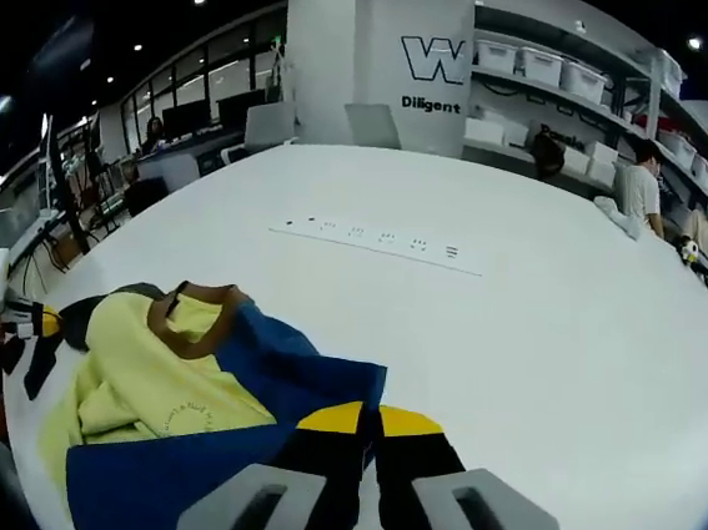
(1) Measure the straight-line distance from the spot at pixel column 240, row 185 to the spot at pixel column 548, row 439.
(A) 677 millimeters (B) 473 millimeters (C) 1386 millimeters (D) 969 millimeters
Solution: (A)
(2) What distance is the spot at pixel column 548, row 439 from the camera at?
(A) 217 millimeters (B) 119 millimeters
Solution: (B)
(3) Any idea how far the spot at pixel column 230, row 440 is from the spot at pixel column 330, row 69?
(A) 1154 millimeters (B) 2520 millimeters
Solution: (B)
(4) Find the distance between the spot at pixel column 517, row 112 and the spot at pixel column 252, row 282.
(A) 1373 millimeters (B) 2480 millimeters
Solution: (B)
